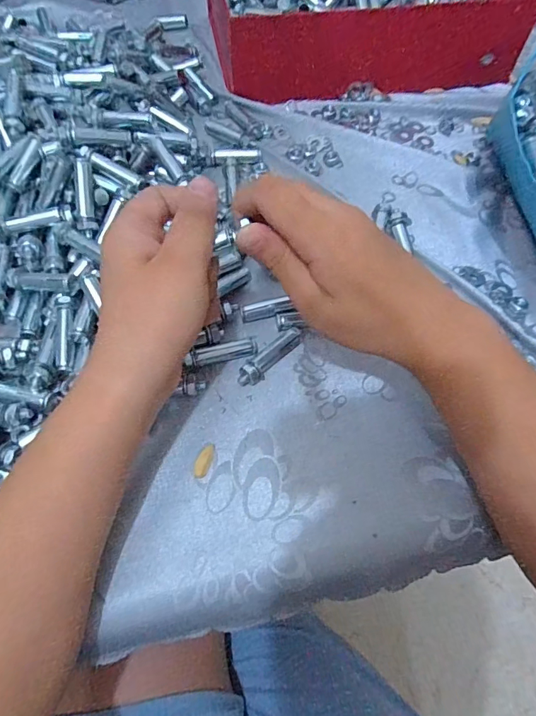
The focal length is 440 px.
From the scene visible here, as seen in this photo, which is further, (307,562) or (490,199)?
(490,199)

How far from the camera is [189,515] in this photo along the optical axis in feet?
0.834

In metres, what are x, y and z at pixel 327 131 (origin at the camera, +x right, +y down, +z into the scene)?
(0.056, -0.214, 0.413)

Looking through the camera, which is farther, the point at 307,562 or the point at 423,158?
the point at 423,158

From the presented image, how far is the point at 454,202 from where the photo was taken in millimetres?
379

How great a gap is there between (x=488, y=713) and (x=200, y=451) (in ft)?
3.137

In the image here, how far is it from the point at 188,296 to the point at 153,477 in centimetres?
11.9

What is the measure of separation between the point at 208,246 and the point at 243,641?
1.242ft

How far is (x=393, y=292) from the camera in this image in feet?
0.702

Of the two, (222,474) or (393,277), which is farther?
(222,474)

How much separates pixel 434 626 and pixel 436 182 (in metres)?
0.895

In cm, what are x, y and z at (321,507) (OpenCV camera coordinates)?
(3.2, 8.9, 25.9)

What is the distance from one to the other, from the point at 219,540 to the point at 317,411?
0.325 feet

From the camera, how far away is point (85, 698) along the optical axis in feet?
1.027

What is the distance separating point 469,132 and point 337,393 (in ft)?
1.042

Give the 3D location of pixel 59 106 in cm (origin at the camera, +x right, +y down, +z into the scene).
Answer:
(-17.3, -20.9, 36.2)

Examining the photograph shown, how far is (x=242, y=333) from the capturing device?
1.007 feet

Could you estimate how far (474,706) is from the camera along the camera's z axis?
0.839 metres

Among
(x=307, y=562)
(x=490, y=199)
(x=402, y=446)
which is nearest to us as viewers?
(x=307, y=562)

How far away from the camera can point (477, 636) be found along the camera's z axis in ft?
2.916

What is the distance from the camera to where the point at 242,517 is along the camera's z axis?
9.98 inches

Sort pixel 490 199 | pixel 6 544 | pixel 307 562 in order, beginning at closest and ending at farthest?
pixel 6 544 < pixel 307 562 < pixel 490 199

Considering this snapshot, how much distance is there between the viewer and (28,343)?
0.286 meters
